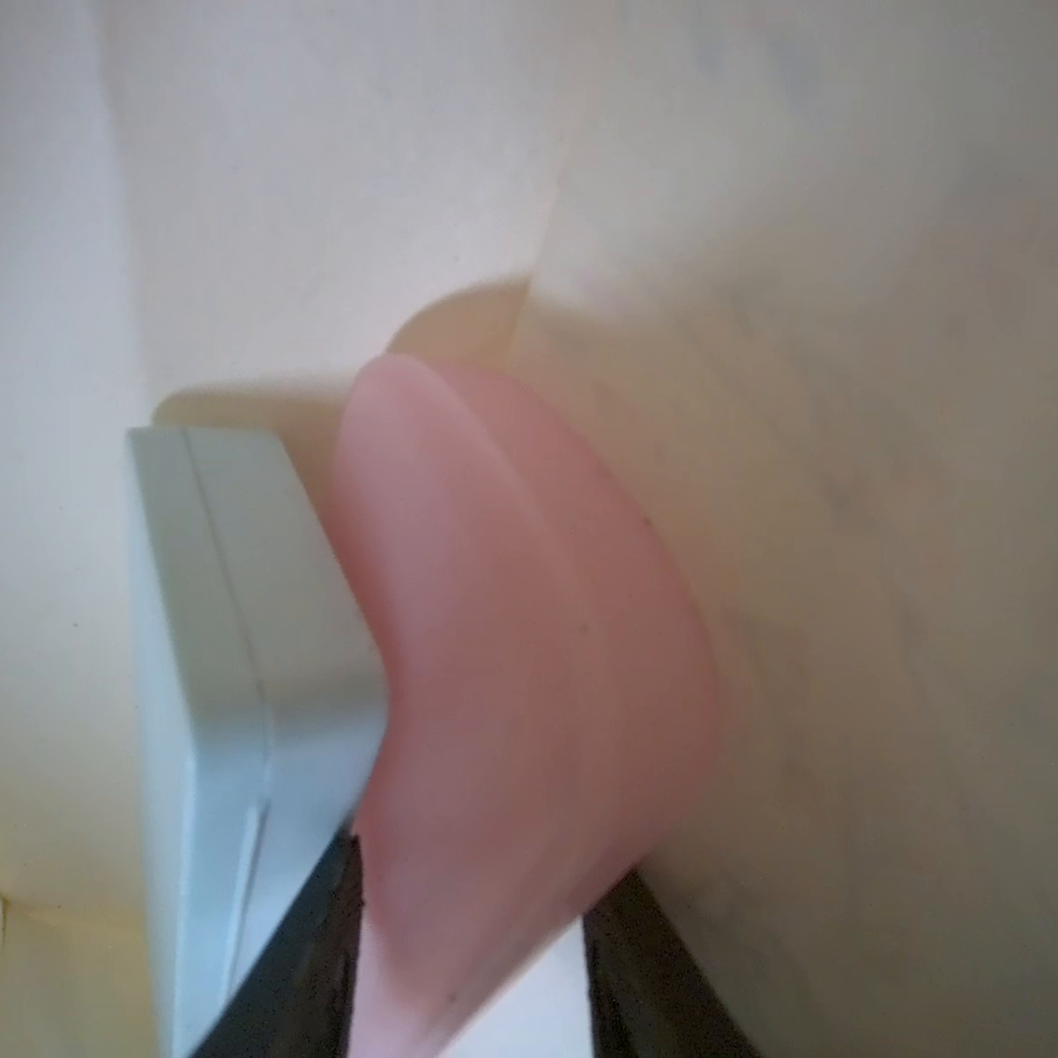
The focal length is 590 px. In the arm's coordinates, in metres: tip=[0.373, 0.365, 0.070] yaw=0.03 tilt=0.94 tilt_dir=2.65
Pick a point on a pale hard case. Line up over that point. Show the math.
Pale hard case: pixel (234, 641)
Where the gripper would land: (476, 865)
Error right in the picture ≈ -0.013 m
Error up in the picture ≈ 0.036 m
Picture right, in the arm's axes = (cos(yaw), sin(yaw)) = (cos(0.03), sin(0.03)) = (1.000, 0.030)
Picture up, in the arm's axes = (-sin(yaw), cos(yaw)) = (-0.030, 1.000)
Move = error right · picture right + error up · picture up = -0.013 · (1.000, 0.030) + 0.036 · (-0.030, 1.000) = (-0.014, 0.036) m
Target = tip + move = (0.373, 0.365) + (-0.014, 0.036) = (0.359, 0.401) m
Length of the move = √((-0.014)² + 0.036²) = 0.039 m
Already lined up (within 0.02 m)? 0.039 ≥ 0.02, so no
